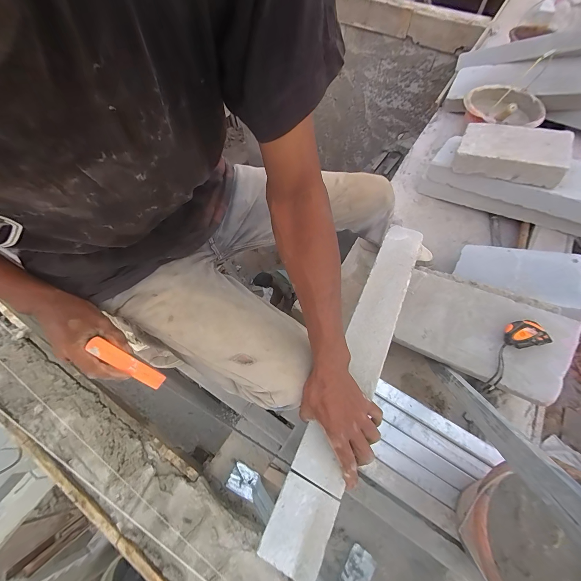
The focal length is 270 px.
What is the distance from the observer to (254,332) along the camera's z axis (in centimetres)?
39.3

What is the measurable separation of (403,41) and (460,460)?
2572 mm

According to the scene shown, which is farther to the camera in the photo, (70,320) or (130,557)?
(130,557)

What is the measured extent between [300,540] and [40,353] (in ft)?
2.78

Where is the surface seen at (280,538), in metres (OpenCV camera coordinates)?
(-0.013, 0.300, 0.330)

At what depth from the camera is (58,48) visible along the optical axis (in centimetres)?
14.1

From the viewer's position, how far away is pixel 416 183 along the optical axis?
114.6 centimetres

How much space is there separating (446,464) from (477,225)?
0.87 m

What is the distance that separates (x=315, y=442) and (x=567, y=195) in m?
1.11

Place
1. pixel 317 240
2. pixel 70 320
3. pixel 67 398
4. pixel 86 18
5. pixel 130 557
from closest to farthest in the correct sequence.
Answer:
1. pixel 86 18
2. pixel 317 240
3. pixel 70 320
4. pixel 130 557
5. pixel 67 398

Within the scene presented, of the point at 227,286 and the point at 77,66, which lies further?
the point at 227,286

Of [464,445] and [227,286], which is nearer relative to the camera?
[227,286]

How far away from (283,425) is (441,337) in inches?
17.11

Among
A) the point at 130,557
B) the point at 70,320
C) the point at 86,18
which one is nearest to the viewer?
the point at 86,18

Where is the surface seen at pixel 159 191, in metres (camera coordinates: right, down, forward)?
(-0.133, -0.101, 0.276)

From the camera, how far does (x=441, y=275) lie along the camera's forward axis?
2.524ft

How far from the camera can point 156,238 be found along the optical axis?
1.313 feet

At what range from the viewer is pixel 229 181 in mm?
494

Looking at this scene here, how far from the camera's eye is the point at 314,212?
29.7cm

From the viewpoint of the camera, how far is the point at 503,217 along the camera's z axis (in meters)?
1.00

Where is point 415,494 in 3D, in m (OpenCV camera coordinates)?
(0.249, 0.406, 0.542)

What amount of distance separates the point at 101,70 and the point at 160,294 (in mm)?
289

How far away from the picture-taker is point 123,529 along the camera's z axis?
557 mm
